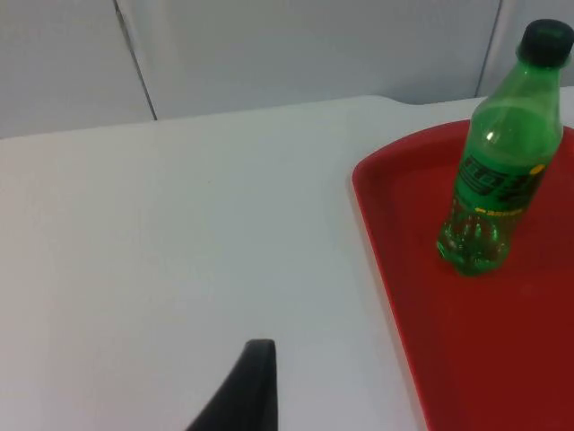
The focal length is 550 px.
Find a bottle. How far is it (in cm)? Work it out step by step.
Location: (515, 134)
Endpoints: (470, 128), (547, 164)
Span in the image = √((547 - 470)² + (164 - 128)²) = 85 px
Physical span ≈ 5.7 cm
Depth = focal length × physical span / span in the image = 550 × 5.7 / 85 = 36.9 cm
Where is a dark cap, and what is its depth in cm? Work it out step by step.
Location: (547, 42)
Endpoints: (538, 65), (554, 20)
Span in the image = √((554 - 538)² + (65 - 20)²) = 48 px
Physical span ≈ 2.9 cm
Depth = focal length × physical span / span in the image = 550 × 2.9 / 48 = 33.2 cm
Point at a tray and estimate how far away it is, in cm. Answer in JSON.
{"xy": [487, 338], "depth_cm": 46.7}
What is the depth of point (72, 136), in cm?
65.1
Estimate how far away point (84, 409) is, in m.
0.45
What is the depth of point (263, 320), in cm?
49.0
